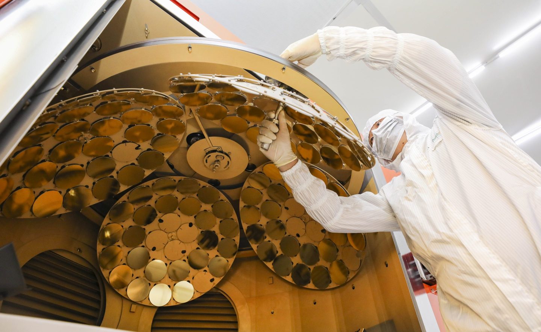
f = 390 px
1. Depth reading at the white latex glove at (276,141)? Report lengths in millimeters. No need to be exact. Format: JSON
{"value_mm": 1036}
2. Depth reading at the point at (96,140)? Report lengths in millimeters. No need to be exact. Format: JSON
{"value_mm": 1094}
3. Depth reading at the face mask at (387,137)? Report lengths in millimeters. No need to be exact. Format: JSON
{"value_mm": 1188}
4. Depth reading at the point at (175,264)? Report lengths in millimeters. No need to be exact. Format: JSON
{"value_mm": 1325}
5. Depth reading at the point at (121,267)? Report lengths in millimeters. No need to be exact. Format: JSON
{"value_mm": 1259}
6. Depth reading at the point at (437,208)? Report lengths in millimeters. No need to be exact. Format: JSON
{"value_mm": 937}
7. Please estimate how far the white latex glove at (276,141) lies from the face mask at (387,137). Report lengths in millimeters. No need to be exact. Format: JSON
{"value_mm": 374}
